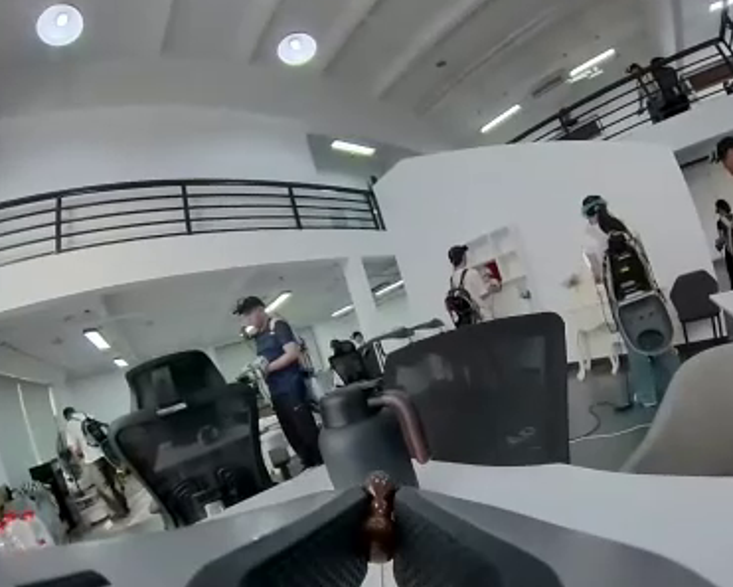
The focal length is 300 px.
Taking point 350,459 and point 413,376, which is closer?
point 350,459

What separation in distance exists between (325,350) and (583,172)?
591.2cm

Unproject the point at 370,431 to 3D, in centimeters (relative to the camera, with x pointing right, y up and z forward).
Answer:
(0.4, -19.2, 38.5)

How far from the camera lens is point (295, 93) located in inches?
198.66

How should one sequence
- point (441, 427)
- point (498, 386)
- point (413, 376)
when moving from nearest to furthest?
1. point (498, 386)
2. point (441, 427)
3. point (413, 376)

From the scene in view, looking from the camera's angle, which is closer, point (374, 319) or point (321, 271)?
point (374, 319)

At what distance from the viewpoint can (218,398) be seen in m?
0.86

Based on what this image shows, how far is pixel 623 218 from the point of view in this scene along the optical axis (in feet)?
8.01

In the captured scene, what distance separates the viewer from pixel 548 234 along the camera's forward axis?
3.04 metres

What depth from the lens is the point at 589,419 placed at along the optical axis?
67.07 inches

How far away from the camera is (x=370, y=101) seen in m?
6.16

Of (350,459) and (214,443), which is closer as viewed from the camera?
(350,459)

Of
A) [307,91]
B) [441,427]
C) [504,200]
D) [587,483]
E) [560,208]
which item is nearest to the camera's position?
[587,483]

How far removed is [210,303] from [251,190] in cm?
192.7

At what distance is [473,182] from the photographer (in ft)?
12.15

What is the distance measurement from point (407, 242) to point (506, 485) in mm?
4408

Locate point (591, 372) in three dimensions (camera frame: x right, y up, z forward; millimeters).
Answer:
(2468, -785, 2677)

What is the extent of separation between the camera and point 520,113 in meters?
6.57

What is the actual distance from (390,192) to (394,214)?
0.37 meters

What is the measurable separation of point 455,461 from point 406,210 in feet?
14.56

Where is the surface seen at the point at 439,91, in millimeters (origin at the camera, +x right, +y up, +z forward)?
(1563, 4612, 6203)

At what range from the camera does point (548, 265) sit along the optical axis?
306.9 cm

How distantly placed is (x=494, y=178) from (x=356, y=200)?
239.8 cm
